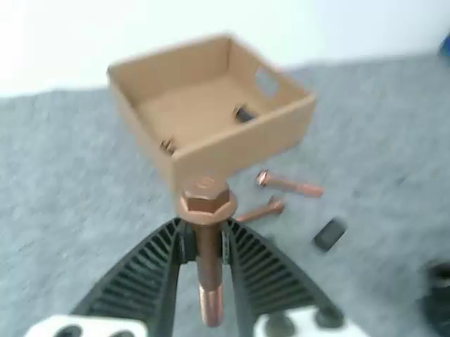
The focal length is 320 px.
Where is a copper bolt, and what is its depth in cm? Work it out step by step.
Position in the image: (264, 179)
Edge pixels: (257, 176), (323, 190)
Size in pixels = sqrt((323 - 257)^2 + (190 - 176)^2) = 67 px
True size ≈ 7.7 cm
Depth = focal length * true size / size in pixels = 320 * 7.7 / 67 = 36.8 cm
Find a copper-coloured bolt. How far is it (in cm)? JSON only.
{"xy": [207, 201], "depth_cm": 11.1}
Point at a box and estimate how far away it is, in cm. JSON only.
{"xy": [180, 93], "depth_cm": 47.6}
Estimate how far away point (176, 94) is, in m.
0.474
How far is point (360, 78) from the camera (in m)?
0.533
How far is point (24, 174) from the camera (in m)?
0.360
